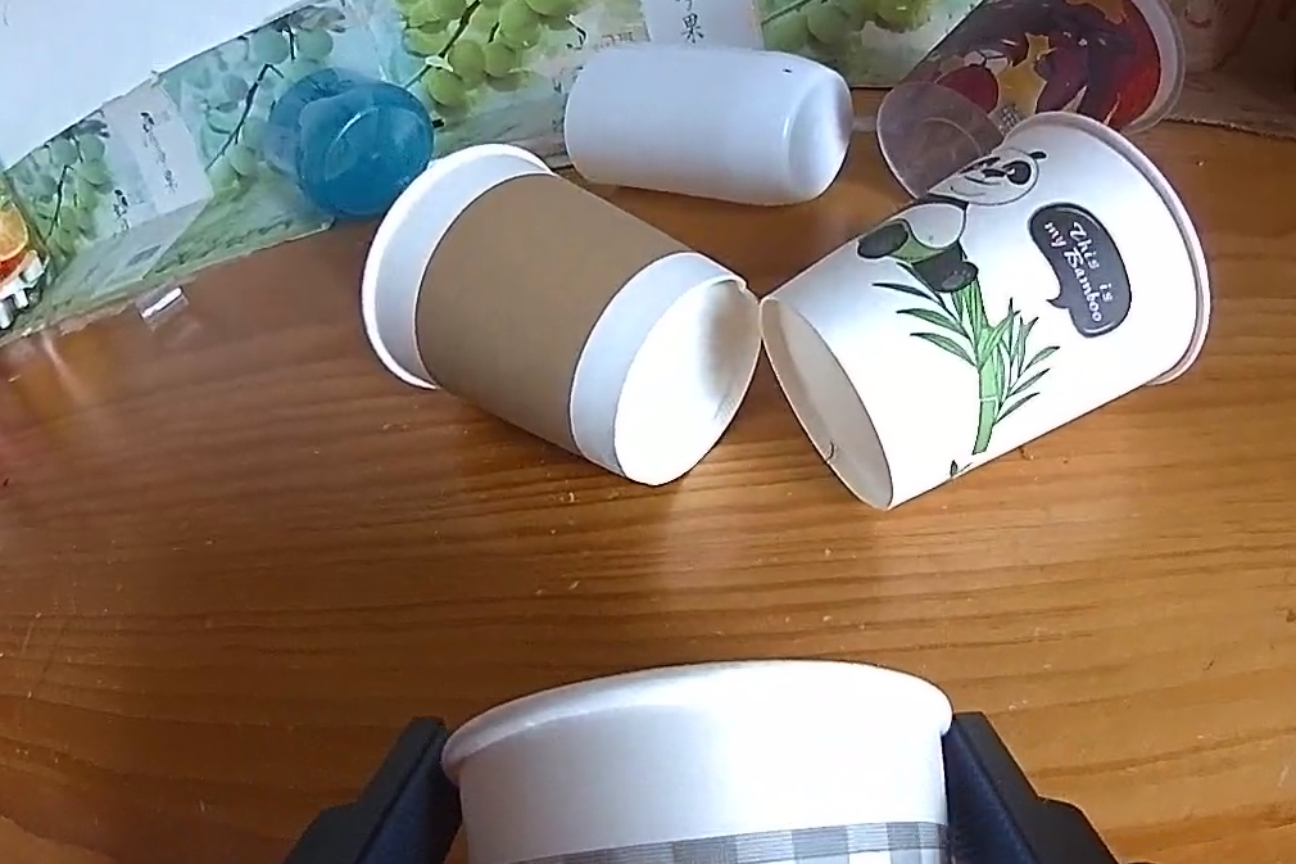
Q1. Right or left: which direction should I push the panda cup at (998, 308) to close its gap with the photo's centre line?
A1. Left

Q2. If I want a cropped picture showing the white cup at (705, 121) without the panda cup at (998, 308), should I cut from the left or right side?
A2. Right

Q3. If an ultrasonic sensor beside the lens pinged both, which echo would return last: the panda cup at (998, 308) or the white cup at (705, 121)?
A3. The white cup

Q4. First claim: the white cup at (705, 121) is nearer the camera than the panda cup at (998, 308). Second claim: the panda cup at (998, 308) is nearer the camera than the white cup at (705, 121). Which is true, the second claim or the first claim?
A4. The second claim

